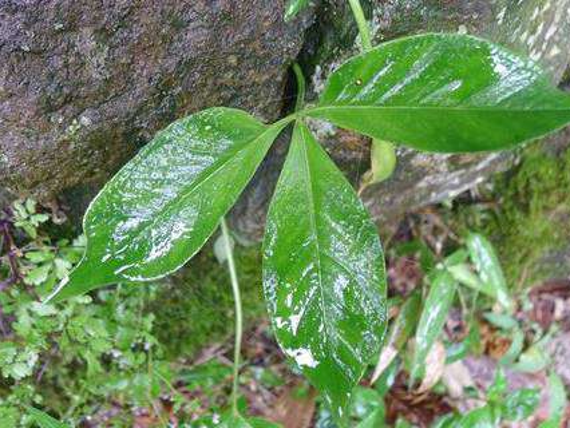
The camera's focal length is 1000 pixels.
[INFO] the glossy green leaf at (452,95) distance from viewpoint (cm): 36
[INFO] the plant stem at (237,313) distance from lens (cm): 48
[INFO] estimated depth of the spot at (312,54) (cm): 43
[INFO] d(the glossy green leaf at (452,95), the plant stem at (237,313)) (cm): 17
[INFO] range to the spot at (490,95) (cm): 35
[INFO] viewer distance to the spot at (299,264) (cm): 38
[INFO] the spot at (466,55) observed depth (cm): 36
[INFO] Euclidean distance the spot at (299,264) to the spot at (466,55) (cm): 10
